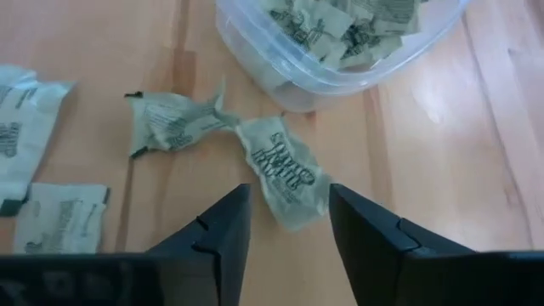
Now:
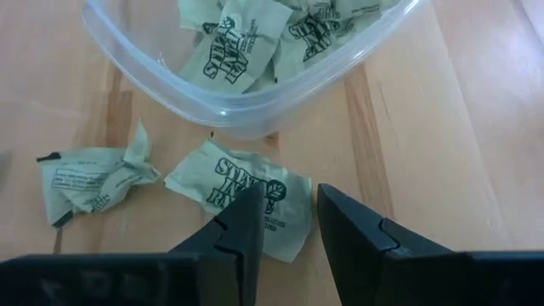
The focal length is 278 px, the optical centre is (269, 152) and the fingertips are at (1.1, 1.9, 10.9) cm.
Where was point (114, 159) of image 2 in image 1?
[194, 107]
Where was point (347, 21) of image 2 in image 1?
[375, 37]
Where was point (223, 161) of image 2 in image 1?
[278, 135]
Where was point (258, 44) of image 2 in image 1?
[322, 39]
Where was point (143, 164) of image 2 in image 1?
[228, 114]
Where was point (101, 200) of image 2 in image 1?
[182, 140]
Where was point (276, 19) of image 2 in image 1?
[339, 23]
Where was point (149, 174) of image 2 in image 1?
[233, 123]
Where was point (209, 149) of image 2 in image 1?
[275, 122]
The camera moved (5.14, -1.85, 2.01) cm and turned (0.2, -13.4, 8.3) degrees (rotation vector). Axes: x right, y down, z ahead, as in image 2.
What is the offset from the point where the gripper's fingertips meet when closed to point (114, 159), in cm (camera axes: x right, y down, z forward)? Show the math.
In image 1: (194, 107)
Lens distortion: small
Without the rotation = (194, 107) rotated by (-0.2, 13.4, -8.3) degrees = (255, 116)
Disparity in x = 255 - 114 = 141 px
Pixels from centre = 255 - 269 = -14 px
Depth = (focal length * move right - pixels from centre * move ahead) / disparity = (278 * 5.14 - (-14) * 2.01) / 141 = (1428.92 - (-28.14)) / 141 = 1457.06 / 141 = 10.3 cm
Right of the camera = (x - centre x) * depth / focal length = (114 - 269) * 10.3 / 278 = -5.7 cm
Down from the camera = (y - centre y) * depth / focal length = (159 - 152) * 10.3 / 278 = 0.3 cm
Offset = (right, down, depth) - fingertips = (-5.7, 0.3, 10.3) - (1.1, 1.9, 10.9) = (-6.8, -1.6, -0.6) cm
If I closed now, would that point be between the fingertips? no
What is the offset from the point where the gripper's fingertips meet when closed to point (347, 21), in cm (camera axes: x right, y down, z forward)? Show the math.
In image 1: (375, 37)
Lens distortion: small
Without the rotation = (375, 37) rotated by (-0.2, 13.4, -8.3) degrees = (437, 3)
Disparity in x = 437 - 347 = 90 px
Pixels from centre = 437 - 269 = 168 px
Depth = (focal length * move right - pixels from centre * move ahead) / disparity = (278 * 5.14 - 168 * 2.01) / 90 = (1428.92 - 337.68) / 90 = 1091.24 / 90 = 12.1 cm
Right of the camera = (x - centre x) * depth / focal length = (347 - 269) * 12.1 / 278 = 3.4 cm
Down from the camera = (y - centre y) * depth / focal length = (21 - 152) * 12.1 / 278 = -5.7 cm
Offset = (right, down, depth) - fingertips = (3.4, -5.7, 12.1) - (1.1, 1.9, 10.9) = (2.3, -7.6, 1.2) cm
If I closed now, would that point be between the fingertips? no
